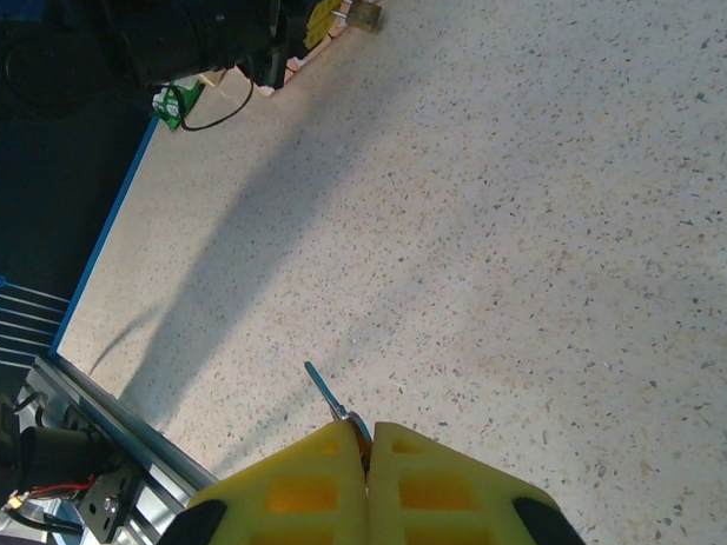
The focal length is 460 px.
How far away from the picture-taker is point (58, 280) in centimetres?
71.4

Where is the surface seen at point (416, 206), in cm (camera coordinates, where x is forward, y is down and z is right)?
(31.9, -4.5, 3.6)

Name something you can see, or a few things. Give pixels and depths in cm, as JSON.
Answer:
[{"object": "small brass padlock", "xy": [364, 14], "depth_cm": 42.7}]

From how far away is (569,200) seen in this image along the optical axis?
0.250 m

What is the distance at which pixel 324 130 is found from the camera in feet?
1.386

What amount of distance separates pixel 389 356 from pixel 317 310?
78 millimetres

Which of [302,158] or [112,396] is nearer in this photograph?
[302,158]

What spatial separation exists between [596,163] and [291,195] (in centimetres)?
25.5

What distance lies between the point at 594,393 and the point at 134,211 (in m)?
0.636

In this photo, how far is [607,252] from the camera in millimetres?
228

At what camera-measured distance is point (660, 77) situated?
0.243 meters

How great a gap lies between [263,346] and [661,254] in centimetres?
27.5

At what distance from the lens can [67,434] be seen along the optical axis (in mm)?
438

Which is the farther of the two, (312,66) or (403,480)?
(312,66)

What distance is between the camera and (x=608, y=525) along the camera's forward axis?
18.8cm

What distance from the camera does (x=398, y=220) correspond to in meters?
0.324

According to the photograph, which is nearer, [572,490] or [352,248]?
[572,490]

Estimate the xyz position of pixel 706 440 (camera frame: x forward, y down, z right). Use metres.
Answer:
(0.179, 0.066, 0.134)
